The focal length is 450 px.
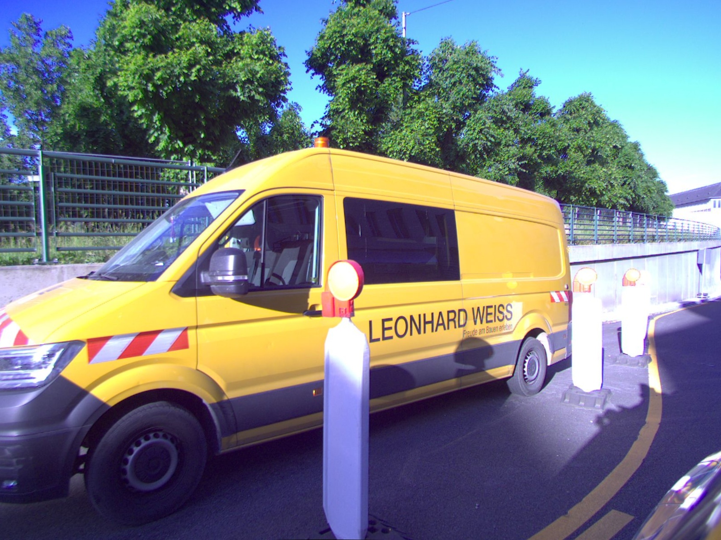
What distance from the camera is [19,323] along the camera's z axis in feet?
7.53

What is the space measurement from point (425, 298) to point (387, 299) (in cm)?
50

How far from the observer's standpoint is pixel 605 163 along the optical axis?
31.5m

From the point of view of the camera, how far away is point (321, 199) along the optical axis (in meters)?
3.56

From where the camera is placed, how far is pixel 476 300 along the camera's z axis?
476 centimetres

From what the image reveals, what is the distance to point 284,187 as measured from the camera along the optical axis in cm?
334

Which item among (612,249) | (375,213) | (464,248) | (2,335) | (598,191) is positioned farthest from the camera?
(598,191)

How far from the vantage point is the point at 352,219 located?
367cm

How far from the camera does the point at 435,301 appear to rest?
14.3ft

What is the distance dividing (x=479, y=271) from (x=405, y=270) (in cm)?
118

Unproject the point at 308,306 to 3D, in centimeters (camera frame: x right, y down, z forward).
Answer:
(-39, 26, 328)

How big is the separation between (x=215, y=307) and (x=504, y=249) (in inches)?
138

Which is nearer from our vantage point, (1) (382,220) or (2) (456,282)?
(1) (382,220)

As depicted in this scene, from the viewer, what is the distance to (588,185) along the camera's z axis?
30012 mm

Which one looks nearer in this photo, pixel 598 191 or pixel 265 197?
pixel 265 197

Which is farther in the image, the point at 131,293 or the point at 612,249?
the point at 612,249

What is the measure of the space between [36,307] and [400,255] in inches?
125

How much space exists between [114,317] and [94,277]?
635 millimetres

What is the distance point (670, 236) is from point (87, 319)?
1146 inches

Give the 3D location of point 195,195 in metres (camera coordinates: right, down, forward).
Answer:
(-1.37, -0.60, 3.63)

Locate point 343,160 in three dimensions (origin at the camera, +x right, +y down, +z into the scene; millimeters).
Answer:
(-148, -886, 3761)

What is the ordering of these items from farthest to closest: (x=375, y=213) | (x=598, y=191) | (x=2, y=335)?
1. (x=598, y=191)
2. (x=375, y=213)
3. (x=2, y=335)

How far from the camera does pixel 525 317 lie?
542cm
